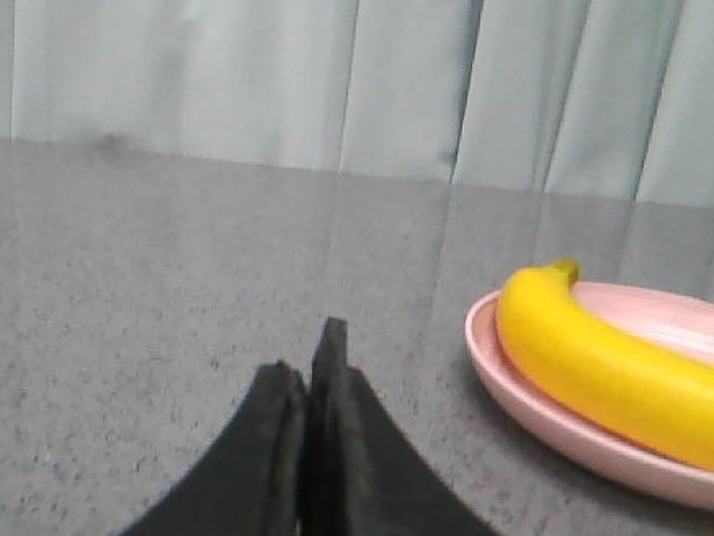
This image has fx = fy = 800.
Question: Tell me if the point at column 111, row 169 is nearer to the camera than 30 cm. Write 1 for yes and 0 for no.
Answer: 0

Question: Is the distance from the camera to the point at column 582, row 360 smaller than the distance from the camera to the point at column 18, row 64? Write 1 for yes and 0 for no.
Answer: 1

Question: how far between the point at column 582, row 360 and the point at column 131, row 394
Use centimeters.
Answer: Measured in 3D, the distance from the point at column 582, row 360 to the point at column 131, row 394 is 19.9 cm.

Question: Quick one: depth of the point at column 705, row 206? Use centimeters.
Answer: The camera sees the point at column 705, row 206 at a depth of 84.2 cm.

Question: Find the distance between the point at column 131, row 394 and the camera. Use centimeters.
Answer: The point at column 131, row 394 sits 34.9 cm from the camera.

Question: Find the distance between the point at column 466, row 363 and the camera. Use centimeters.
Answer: The camera depth at the point at column 466, row 363 is 42.4 cm.

